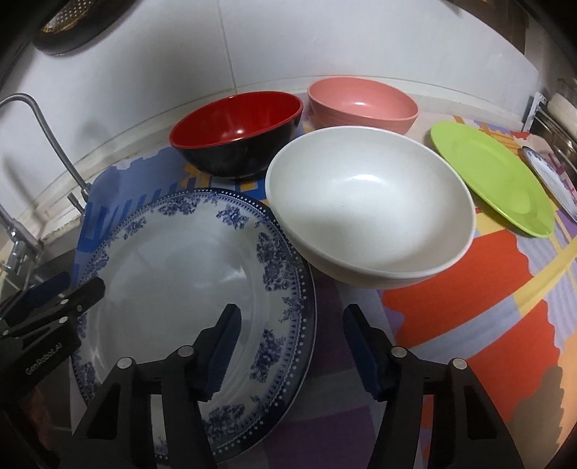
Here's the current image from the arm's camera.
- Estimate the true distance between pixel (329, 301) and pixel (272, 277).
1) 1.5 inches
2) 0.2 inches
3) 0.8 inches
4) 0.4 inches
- 1
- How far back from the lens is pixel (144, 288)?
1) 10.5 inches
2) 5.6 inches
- 2
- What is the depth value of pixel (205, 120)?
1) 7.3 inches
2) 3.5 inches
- 1
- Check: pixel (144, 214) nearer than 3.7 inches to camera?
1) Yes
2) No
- 2
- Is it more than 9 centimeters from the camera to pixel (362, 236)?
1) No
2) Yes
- 2
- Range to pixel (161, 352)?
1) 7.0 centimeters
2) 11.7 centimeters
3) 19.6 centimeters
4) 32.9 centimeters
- 2
